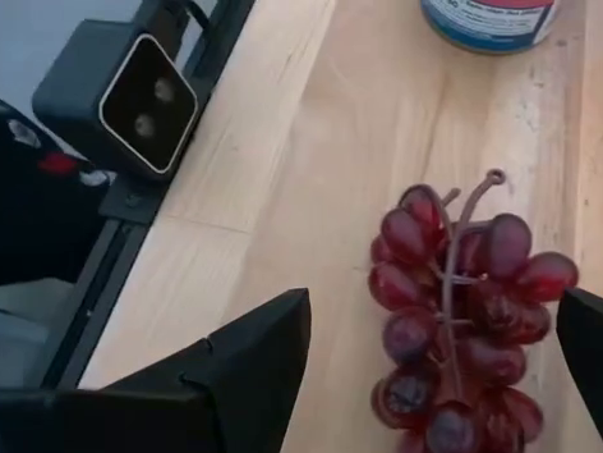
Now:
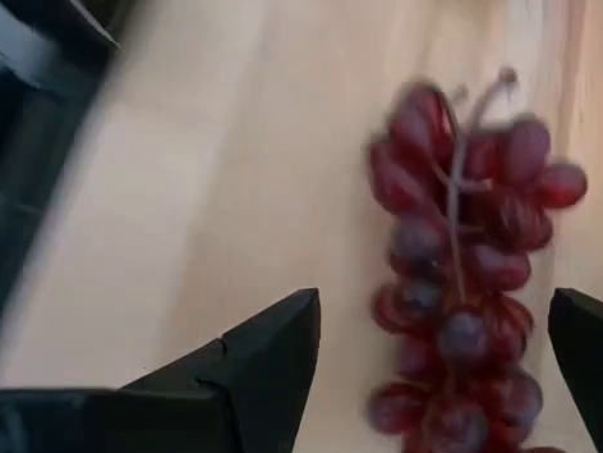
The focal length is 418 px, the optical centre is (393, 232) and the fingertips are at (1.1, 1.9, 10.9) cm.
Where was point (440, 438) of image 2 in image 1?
out of view
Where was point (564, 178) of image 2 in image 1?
[552, 267]
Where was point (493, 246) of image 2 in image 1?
[485, 339]
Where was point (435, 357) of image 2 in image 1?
out of view
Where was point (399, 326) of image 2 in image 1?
[394, 422]
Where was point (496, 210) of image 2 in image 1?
[482, 303]
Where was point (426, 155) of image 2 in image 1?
[417, 253]
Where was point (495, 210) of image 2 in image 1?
[481, 303]
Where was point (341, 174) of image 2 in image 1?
[350, 274]
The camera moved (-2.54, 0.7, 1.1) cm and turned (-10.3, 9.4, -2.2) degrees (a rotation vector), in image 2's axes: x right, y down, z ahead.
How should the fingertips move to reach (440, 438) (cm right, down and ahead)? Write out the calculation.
Same point in image 1: out of view, so can't triangulate
Depth by eye ≈ 11.2 cm
Right of the camera = (x − centre x) × depth / focal length = (440 − 393) × 11.2 / 418 = 1.3 cm
Down from the camera = (y − centre y) × depth / focal length = (438 − 232) × 11.2 / 418 = 5.5 cm
Offset = (right, down, depth) − fingertips = (1.3, 5.5, 11.2) − (1.1, 1.9, 10.9) = (0.2, 3.6, 0.3) cm
Would closing now pinch that exact spot? no
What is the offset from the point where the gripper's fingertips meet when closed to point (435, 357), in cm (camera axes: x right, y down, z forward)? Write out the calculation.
Same point in image 1: out of view, so can't triangulate
Depth by eye ≈ 12.2 cm
Right of the camera = (x − centre x) × depth / focal length = (435 − 393) × 12.2 / 418 = 1.2 cm
Down from the camera = (y − centre y) × depth / focal length = (357 − 232) × 12.2 / 418 = 3.6 cm
Offset = (right, down, depth) − fingertips = (1.2, 3.6, 12.2) − (1.1, 1.9, 10.9) = (0.1, 1.7, 1.3) cm
Would closing now pinch that exact spot? no
